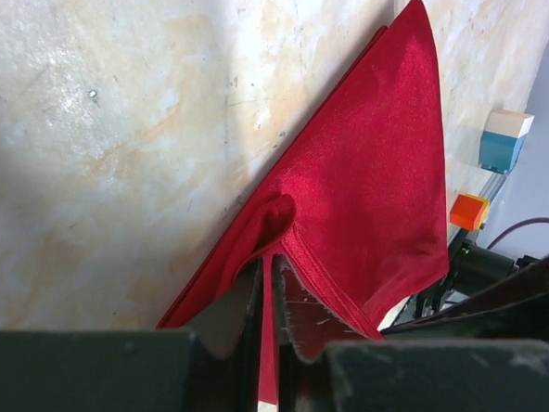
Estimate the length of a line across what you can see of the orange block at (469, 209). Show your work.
Physical span ≈ 3.5 cm
Opposite edges: (462, 228), (475, 197)
Span in pixels = √((475 - 462)² + (228 - 197)²) = 34 px
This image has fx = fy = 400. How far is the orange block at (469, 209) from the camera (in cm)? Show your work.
Depth = focal length × physical span / span in pixels = 400 × 3.5 / 34 = 41.2 cm
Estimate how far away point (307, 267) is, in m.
0.175
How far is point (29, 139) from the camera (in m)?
0.077
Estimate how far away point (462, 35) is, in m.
0.253
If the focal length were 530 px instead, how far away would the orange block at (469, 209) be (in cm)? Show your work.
Depth = focal length × physical span / span in pixels = 530 × 3.5 / 34 = 54.6 cm
